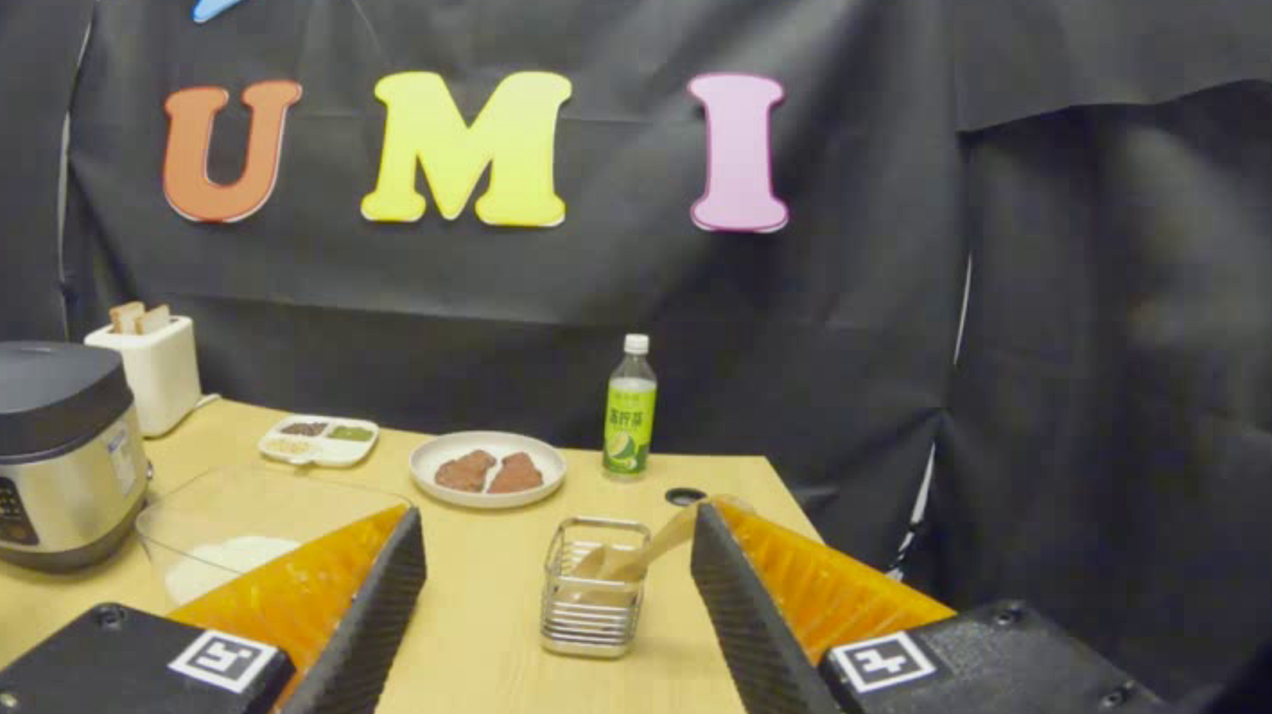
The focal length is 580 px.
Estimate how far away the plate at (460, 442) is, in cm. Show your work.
Real span ≈ 20.1 cm
Edge pixels: (411, 470), (564, 470)
Apparent span = 564 − 411 = 153 px
Distance = focal length × real span ÷ apparent span = 580 × 20.1 ÷ 153 = 76.2 cm
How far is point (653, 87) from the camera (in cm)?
93.3
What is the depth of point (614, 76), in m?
0.942
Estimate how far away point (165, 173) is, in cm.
94.5
